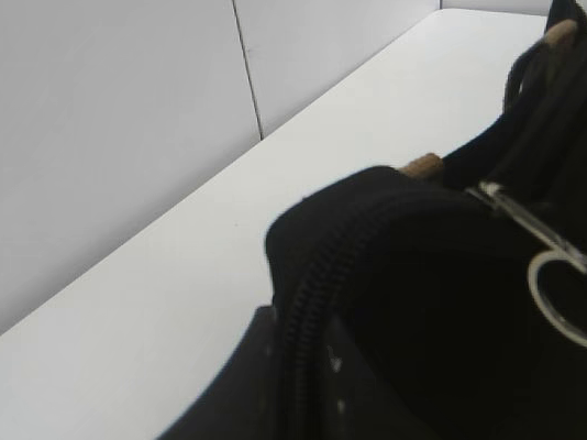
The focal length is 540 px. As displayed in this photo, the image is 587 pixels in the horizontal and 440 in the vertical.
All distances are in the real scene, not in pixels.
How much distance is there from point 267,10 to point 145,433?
40.5cm

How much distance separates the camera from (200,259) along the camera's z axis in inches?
17.42

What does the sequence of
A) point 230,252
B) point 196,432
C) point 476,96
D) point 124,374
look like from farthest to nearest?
point 476,96 > point 230,252 > point 124,374 > point 196,432

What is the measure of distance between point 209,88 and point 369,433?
0.479 meters

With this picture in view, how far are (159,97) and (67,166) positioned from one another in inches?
3.99

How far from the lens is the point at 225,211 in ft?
1.596

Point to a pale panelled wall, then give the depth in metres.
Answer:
(98, 121), 0.439 metres

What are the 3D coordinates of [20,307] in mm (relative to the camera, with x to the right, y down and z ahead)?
(-220, 70, 438)

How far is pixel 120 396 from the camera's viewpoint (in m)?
0.351

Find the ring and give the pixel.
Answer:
[582, 301]

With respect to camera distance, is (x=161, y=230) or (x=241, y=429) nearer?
(x=241, y=429)

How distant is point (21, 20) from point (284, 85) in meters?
0.284

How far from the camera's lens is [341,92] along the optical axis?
62.6 cm

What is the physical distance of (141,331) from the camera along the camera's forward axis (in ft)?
1.285

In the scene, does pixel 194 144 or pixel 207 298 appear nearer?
pixel 207 298

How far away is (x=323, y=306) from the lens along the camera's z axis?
107mm

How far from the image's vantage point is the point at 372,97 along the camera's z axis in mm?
607

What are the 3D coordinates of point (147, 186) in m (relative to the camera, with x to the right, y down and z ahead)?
(-0.135, -0.031, 0.498)

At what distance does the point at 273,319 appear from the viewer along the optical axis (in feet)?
0.358
